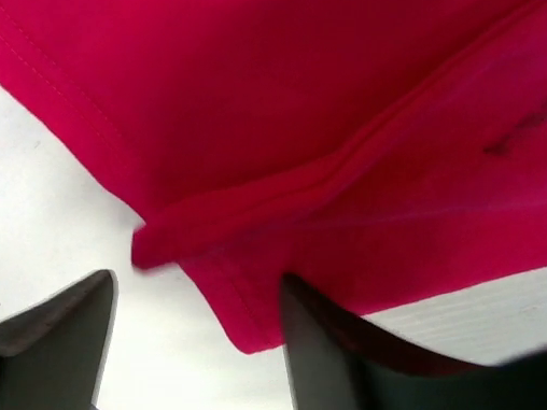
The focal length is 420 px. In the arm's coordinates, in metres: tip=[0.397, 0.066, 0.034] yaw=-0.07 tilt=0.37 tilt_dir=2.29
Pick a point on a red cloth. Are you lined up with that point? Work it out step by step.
Red cloth: at (344, 127)
Spot straight below the gripper: (203, 265)
Gap right in the picture ≈ 0.041 m
Gap up in the picture ≈ 0.058 m
Picture right, in the arm's axes = (cos(yaw), sin(yaw)) = (cos(-0.07), sin(-0.07)) = (0.998, -0.070)
Picture up, in the arm's axes = (-sin(yaw), cos(yaw)) = (0.070, 0.998)
Move = gap right × picture right + gap up × picture up = 0.041 × (0.998, -0.070) + 0.058 × (0.070, 0.998) = (0.045, 0.055) m
New position = tip + move = (0.397, 0.066) + (0.045, 0.055) = (0.442, 0.121) m
Distance to move = √(0.045² + 0.055²) = 0.071 m
Lined up (within 0.02 m)? 0.071 ≥ 0.02, so no
